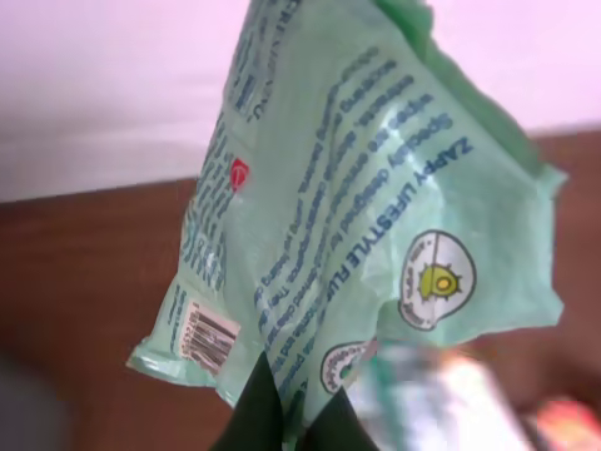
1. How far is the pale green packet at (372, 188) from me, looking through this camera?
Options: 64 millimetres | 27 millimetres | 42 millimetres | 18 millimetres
64 millimetres
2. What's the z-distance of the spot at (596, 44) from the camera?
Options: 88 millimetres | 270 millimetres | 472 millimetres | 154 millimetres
472 millimetres
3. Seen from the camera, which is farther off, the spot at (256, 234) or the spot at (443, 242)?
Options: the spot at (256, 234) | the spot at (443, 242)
the spot at (256, 234)
